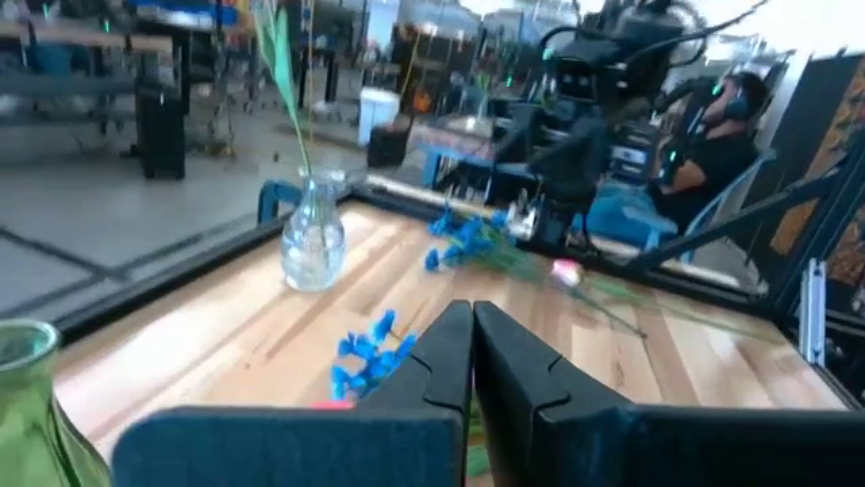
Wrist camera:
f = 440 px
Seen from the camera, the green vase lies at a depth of 20.2 centimetres.
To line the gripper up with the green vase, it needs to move 19.0 centimetres left.
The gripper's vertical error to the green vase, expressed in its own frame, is 10.6 centimetres down.
